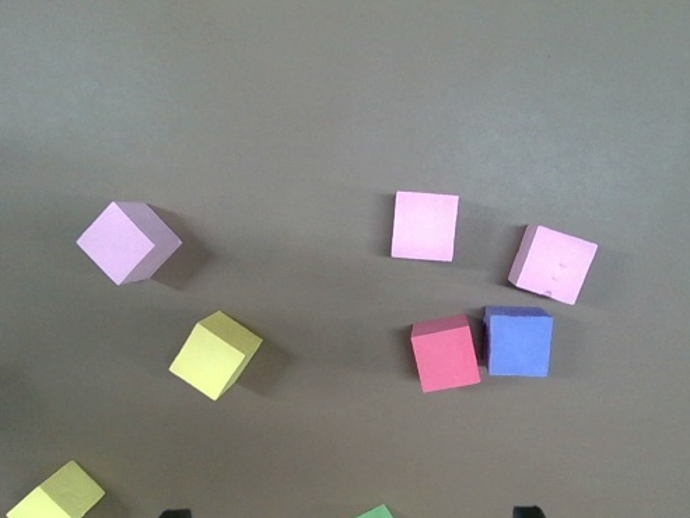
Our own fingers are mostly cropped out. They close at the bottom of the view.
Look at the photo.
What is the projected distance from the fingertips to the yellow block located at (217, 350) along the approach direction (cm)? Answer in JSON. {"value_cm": 39.3}
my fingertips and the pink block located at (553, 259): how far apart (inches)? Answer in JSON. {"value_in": 15.9}
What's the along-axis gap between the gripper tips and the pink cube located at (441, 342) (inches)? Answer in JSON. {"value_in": 14.8}
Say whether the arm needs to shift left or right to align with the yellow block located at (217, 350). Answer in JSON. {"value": "left"}
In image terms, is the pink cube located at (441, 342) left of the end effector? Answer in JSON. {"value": false}
